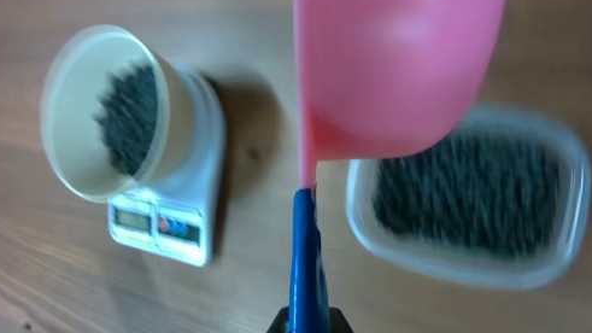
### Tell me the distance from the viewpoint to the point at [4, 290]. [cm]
62.4 cm.

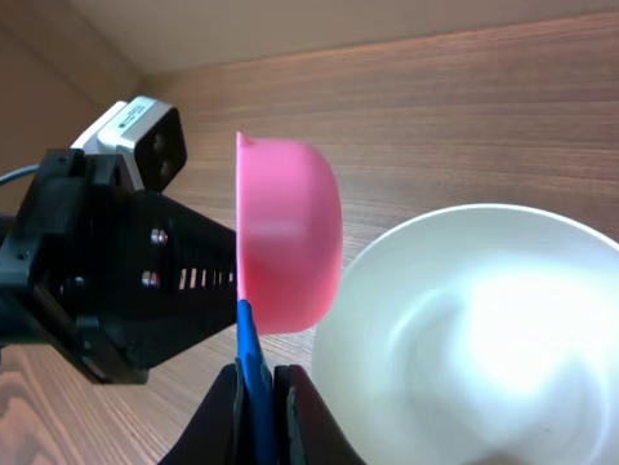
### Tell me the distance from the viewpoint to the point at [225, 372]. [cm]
8.4 cm.

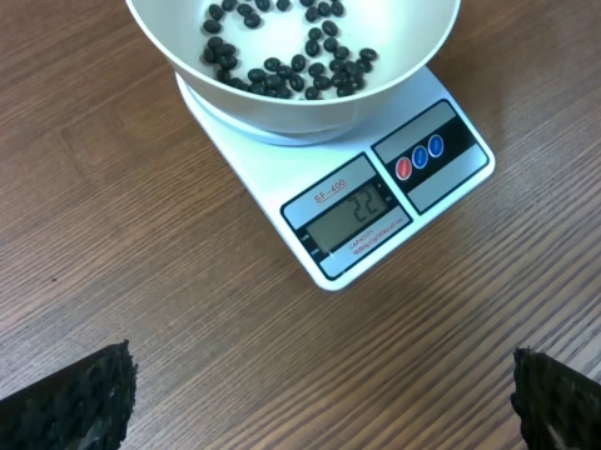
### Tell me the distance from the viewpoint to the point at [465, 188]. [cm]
26.4 cm.

